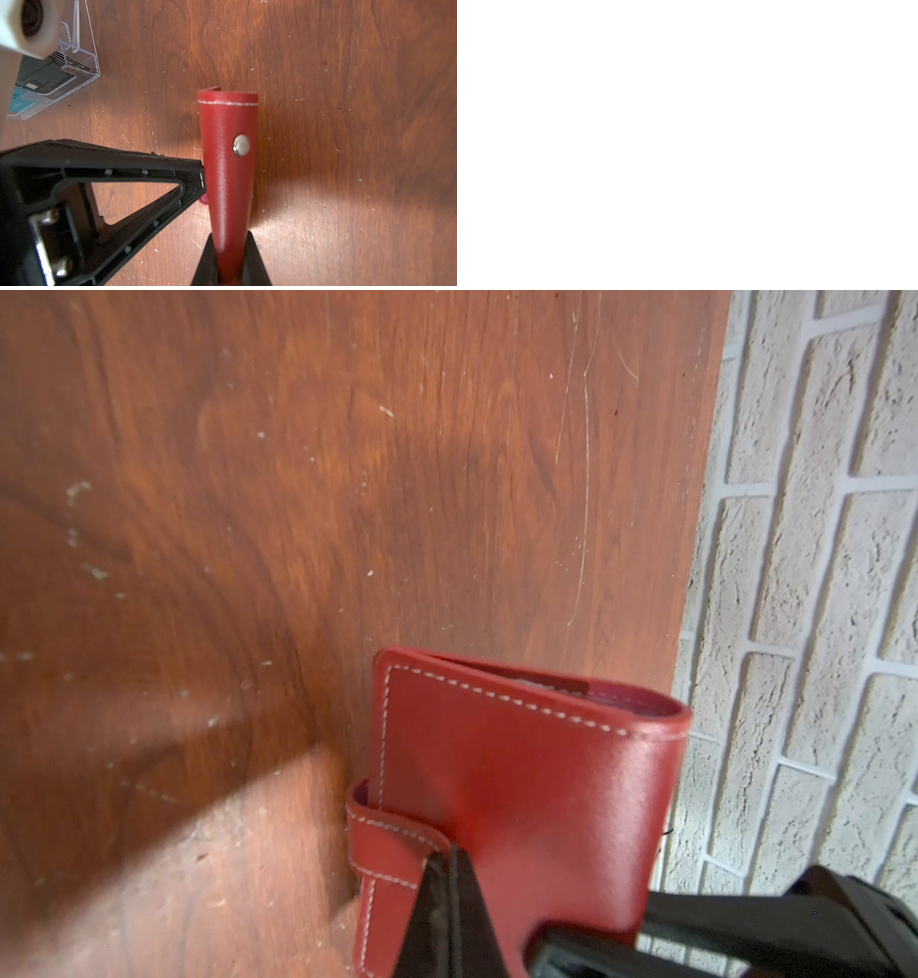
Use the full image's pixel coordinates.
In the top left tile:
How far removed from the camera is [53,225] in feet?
0.272

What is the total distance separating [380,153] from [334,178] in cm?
2.9

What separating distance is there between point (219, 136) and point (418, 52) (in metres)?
0.118

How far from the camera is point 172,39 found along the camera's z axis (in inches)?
6.61

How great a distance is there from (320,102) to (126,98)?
0.182m

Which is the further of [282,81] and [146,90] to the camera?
[146,90]

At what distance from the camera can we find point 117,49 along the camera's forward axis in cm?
19.9

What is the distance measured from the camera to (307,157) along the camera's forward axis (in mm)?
133

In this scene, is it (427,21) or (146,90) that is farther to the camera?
(146,90)

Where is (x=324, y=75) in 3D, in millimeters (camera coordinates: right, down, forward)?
(60, -40, 122)

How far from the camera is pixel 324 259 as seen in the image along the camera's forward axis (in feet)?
0.452

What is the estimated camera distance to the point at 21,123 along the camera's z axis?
31.0 cm

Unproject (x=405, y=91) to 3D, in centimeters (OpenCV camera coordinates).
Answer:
(9.7, -2.7, 10.6)

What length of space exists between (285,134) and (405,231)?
0.084m

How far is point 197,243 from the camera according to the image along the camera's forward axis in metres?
0.184

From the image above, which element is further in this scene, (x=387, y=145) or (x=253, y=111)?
(x=387, y=145)

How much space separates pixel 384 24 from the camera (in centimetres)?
10.6
